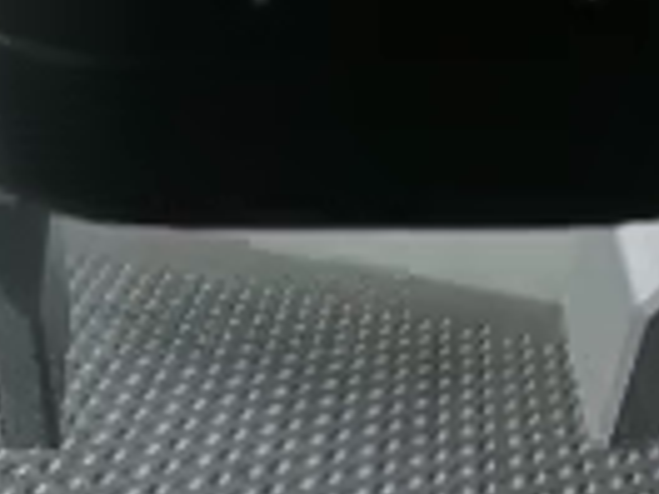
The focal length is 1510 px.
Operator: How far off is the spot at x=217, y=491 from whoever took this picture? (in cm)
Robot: 54.2
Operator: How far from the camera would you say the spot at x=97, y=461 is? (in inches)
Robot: 21.4
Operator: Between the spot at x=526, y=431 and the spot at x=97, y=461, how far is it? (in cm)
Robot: 19.7
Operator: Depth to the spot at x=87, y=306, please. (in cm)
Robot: 68.7
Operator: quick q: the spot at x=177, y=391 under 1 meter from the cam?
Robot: Yep.
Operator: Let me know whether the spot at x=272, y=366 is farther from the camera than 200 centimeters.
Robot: Nope.
